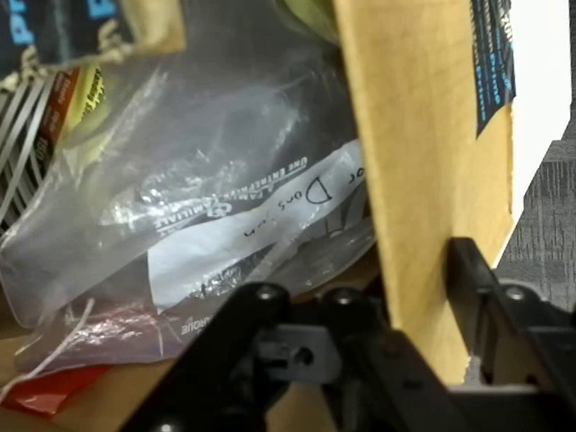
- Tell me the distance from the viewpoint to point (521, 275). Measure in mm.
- Approx. 1287 millimetres.
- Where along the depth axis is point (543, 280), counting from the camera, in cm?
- Approx. 126.2 centimetres.
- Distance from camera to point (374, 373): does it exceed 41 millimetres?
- Yes.
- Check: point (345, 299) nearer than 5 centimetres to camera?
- No.
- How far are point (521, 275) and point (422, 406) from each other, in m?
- Approx. 1.345 metres.
